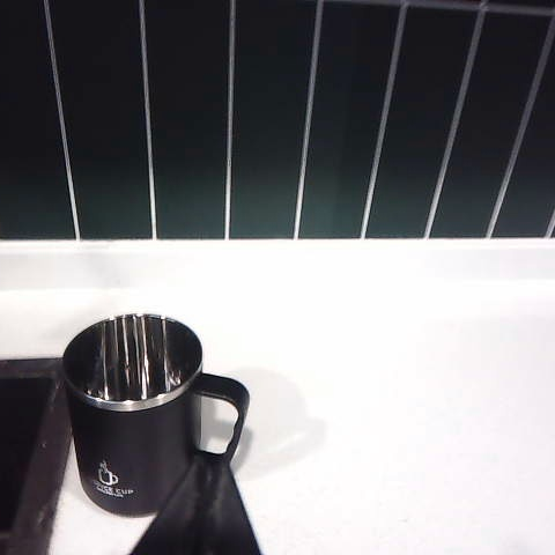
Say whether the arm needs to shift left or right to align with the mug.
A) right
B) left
B

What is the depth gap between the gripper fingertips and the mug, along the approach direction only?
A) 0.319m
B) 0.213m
B

